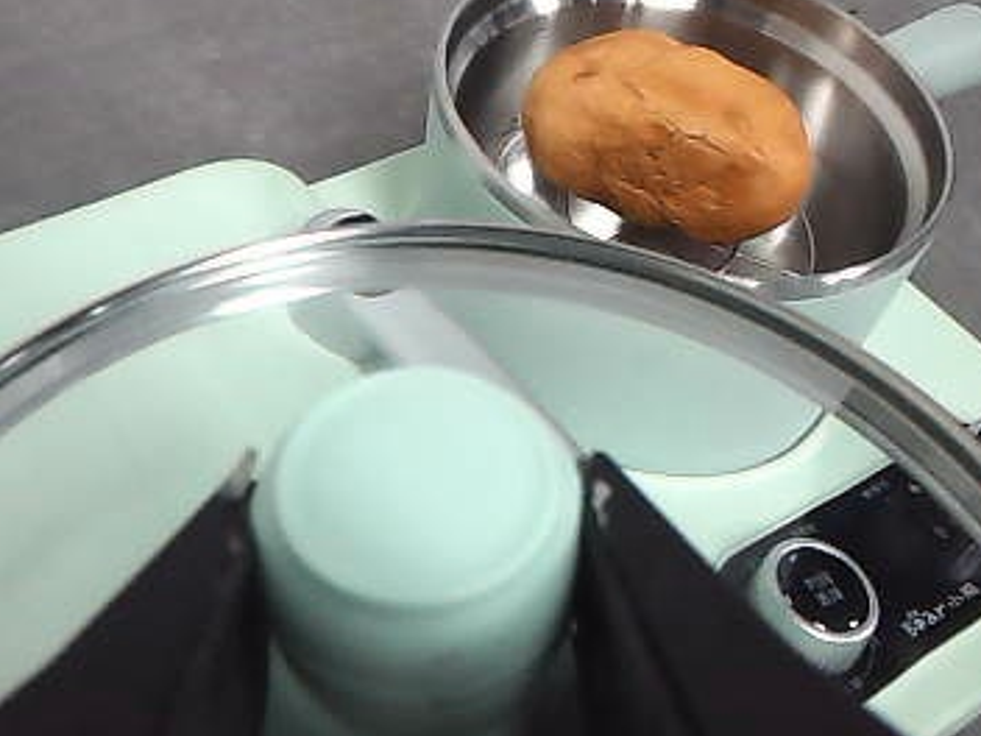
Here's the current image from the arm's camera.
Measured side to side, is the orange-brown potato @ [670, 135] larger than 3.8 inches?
nope
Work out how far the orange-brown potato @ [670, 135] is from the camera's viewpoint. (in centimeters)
38.3
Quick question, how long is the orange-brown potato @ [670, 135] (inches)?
3.6
